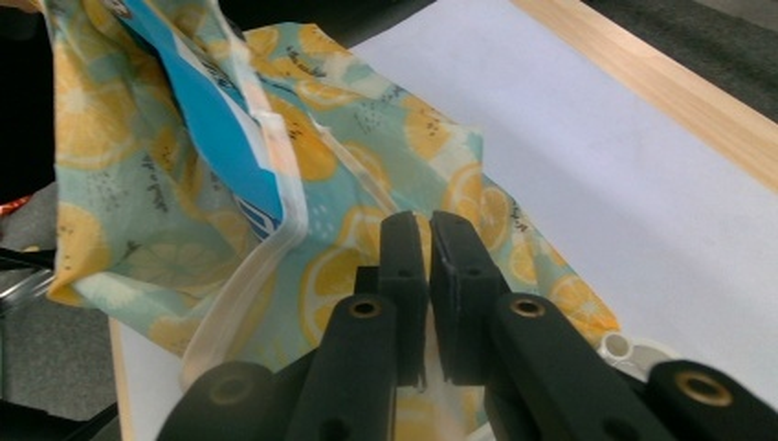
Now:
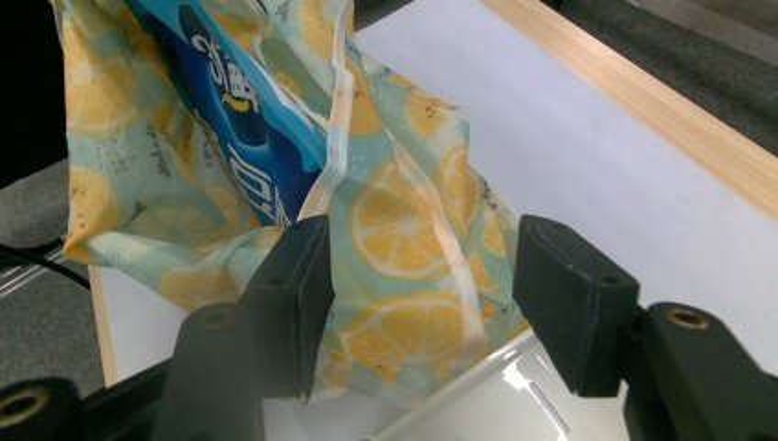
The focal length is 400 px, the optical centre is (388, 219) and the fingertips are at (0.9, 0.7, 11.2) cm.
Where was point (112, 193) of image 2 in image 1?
[102, 233]
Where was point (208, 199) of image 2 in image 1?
[212, 229]
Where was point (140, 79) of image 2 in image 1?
[139, 106]
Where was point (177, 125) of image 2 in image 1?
[180, 152]
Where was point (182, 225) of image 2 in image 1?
[183, 259]
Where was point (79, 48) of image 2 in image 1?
[72, 73]
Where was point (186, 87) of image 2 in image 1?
[184, 114]
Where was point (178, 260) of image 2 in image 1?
[166, 308]
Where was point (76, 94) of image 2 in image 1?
[66, 124]
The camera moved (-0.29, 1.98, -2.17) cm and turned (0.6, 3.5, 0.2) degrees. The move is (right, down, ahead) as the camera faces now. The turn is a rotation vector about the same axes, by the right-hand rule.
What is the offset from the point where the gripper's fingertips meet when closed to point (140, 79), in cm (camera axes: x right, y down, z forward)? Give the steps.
Same point in image 1: (139, 106)
Lens distortion: small
With the camera's turn undone = (139, 106) rotated by (-0.6, -3.5, -0.2) degrees = (104, 107)
Disparity in x = 104 − 140 = -36 px
Pixels from centre = 104 − 388 = -284 px
Depth = (focal length × move right − pixels from centre × move ahead) / disparity = (400 × (-0.29) − (-284) × (-2.17)) / (-36) = (-116 − 616.28) / (-36) = -732.28 / (-36) = 20.3 cm
Right of the camera = (x − centre x) × depth / focal length = (140 − 388) × 20.3 / 400 = -12.6 cm
Down from the camera = (y − centre y) × depth / focal length = (79 − 219) × 20.3 / 400 = -7.1 cm
Offset = (right, down, depth) − fingertips = (-12.6, -7.1, 20.3) − (0.9, 0.7, 11.2) = (-13.5, -7.8, 9.1) cm
Would closing now pinch that exact spot? no
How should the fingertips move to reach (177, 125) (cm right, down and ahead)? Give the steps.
Same point in image 1: (180, 152)
Lens distortion: small
With the camera's turn undone = (180, 152) rotated by (-0.6, -3.5, -0.2) degrees = (148, 155)
Disparity in y = 155 − 125 = 30 px
Pixels from centre = 155 − 219 = -64 px
Depth = (focal length × move down − pixels from centre × move ahead) / disparity = (400 × 1.98 − (-64) × (-2.17)) / 30 = (792 − 138.88) / 30 = 653.12 / 30 = 21.8 cm
Right of the camera = (x − centre x) × depth / focal length = (177 − 388) × 21.8 / 400 = -11.5 cm
Down from the camera = (y − centre y) × depth / focal length = (125 − 219) × 21.8 / 400 = -5.1 cm
Offset = (right, down, depth) − fingertips = (-11.5, -5.1, 21.8) − (0.9, 0.7, 11.2) = (-12.4, -5.8, 10.6) cm
Would closing now pinch that exact spot? no
